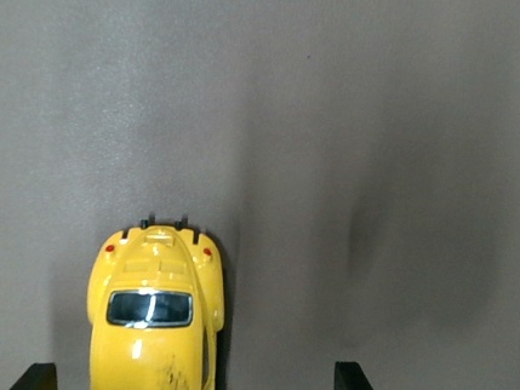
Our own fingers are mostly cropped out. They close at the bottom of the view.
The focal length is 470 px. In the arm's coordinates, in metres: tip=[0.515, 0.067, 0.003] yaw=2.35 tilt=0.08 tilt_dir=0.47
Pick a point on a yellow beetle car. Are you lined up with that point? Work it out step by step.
Yellow beetle car: pixel (156, 316)
Spot straight below the gripper: (197, 371)
Error right in the picture ≈ -0.009 m
Error up in the picture ≈ 0.030 m
Picture right, in the arm's axes = (cos(yaw), sin(yaw)) = (cos(2.35), sin(2.35)) = (-0.703, 0.711)
Picture up, in the arm's axes = (-sin(yaw), cos(yaw)) = (-0.711, -0.703)
Move = error right * picture right + error up * picture up = -0.009 * (-0.703, 0.711) + 0.030 * (-0.711, -0.703) = (-0.015, -0.027) m
New position = tip + move = (0.515, 0.067) + (-0.015, -0.027) = (0.500, 0.040) m
Distance to move = sqrt((-0.015)^2 + (-0.027)^2) = 0.031 m
Lined up (within 0.02 m)? 0.031 >= 0.02, so no
